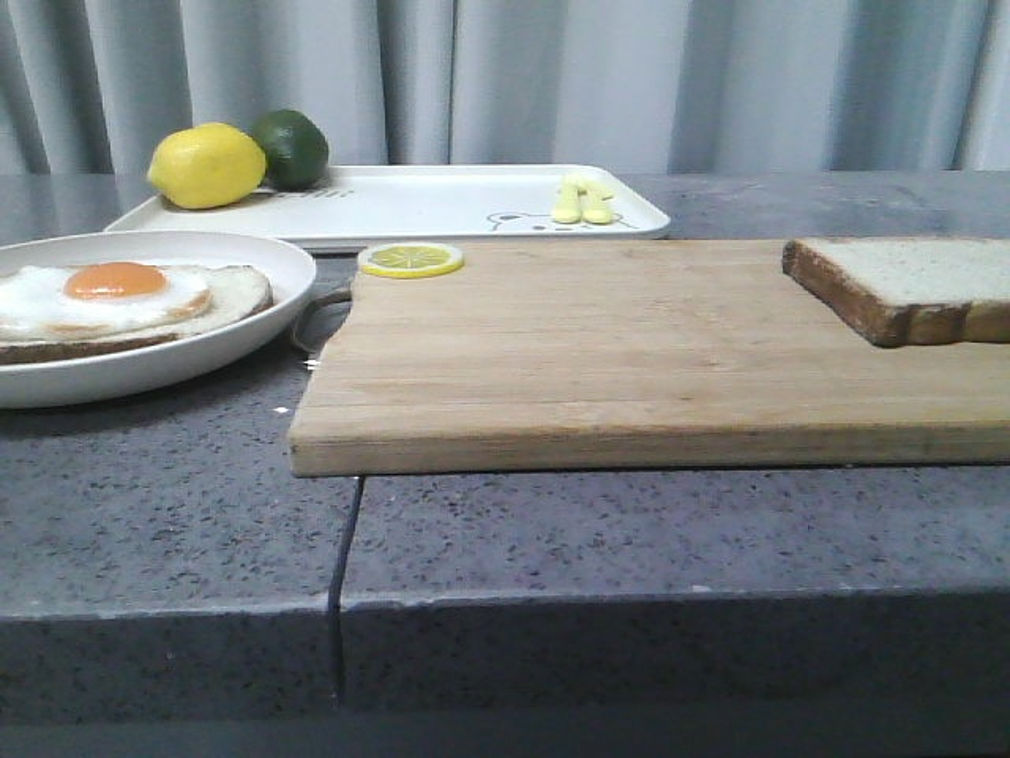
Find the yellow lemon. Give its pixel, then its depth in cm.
(198, 166), 58.3 cm
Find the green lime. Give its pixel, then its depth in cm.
(295, 150), 65.0 cm
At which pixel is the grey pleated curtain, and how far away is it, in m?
(89, 87), 0.852 m
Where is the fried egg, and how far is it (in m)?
(82, 297), 0.339 m
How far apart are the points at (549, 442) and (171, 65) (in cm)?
75.5
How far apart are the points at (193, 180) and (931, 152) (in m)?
0.71
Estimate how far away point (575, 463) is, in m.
0.26
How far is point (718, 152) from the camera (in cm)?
87.6
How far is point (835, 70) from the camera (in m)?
0.78
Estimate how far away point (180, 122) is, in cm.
83.9
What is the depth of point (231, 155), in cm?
59.8
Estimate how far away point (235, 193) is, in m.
0.60
